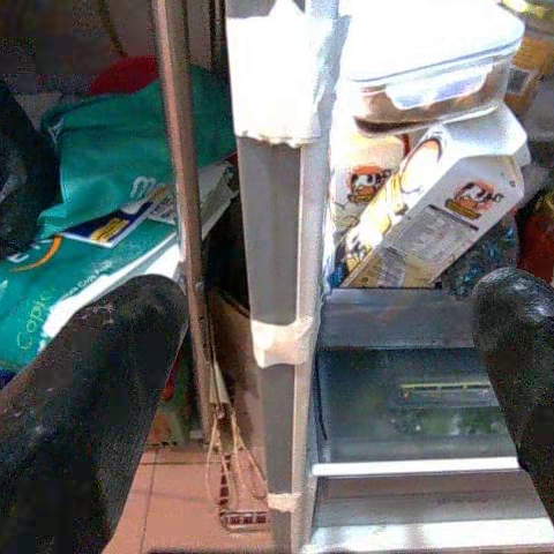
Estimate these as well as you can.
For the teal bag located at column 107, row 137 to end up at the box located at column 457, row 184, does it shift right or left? right
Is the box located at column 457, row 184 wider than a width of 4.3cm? Yes.
